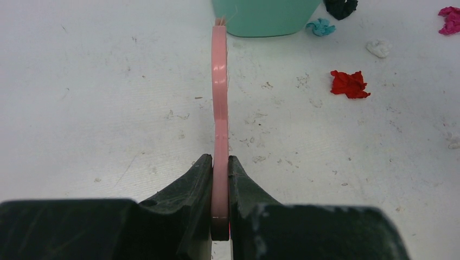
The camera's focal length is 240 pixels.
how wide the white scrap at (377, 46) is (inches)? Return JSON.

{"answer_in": 1.8}

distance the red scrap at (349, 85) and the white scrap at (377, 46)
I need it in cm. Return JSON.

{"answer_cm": 12.7}

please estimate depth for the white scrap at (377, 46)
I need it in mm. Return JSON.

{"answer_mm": 467}

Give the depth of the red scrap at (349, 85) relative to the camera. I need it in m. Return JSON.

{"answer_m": 0.425}

